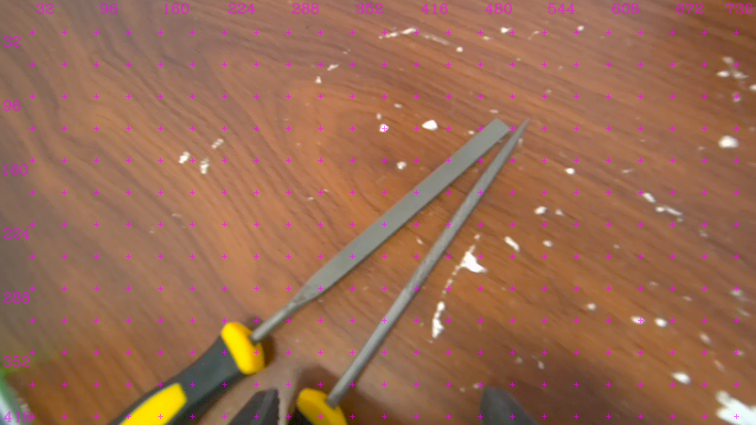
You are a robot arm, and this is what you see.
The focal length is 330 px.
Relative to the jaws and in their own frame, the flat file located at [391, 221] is 0.4 inches to the right, 1.3 inches up and 1.8 inches forward.
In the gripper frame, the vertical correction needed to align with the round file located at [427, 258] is 1.0 inches up.
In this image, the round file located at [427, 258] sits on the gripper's right.
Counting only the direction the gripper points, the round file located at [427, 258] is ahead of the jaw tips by 1.4 inches.
